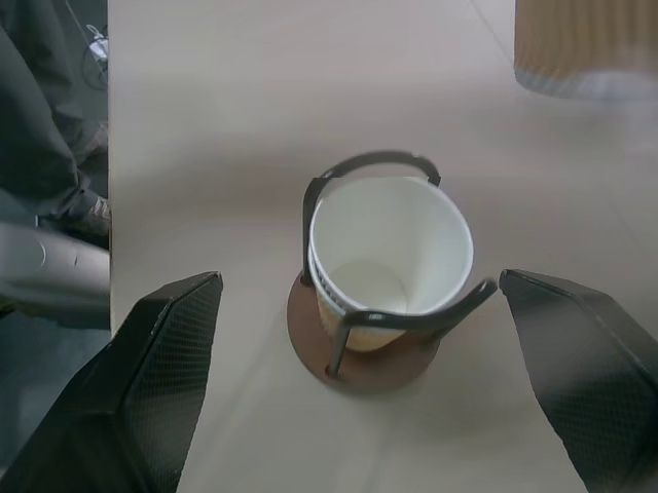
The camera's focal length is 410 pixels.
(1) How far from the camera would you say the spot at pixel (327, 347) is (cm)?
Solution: Maybe 26.0 centimetres.
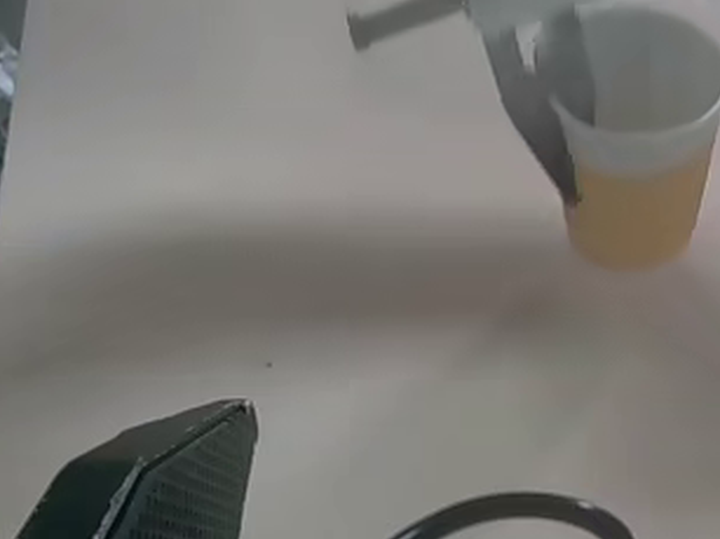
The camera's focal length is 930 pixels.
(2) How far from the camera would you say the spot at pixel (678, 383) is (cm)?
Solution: Maybe 37.2 centimetres.
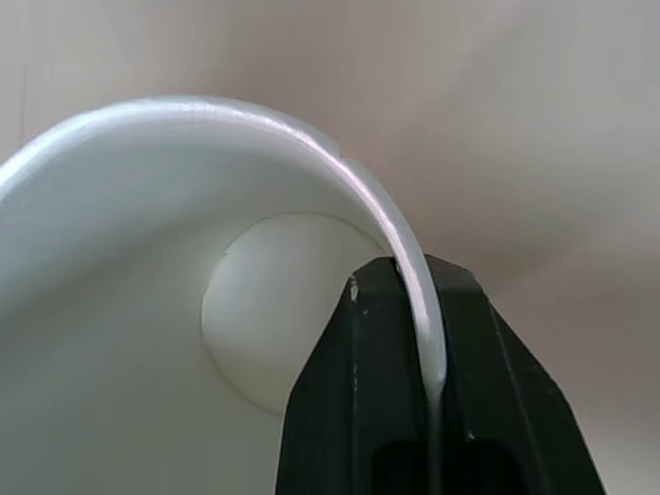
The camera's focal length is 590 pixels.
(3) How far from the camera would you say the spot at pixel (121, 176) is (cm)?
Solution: Maybe 8.7 centimetres.
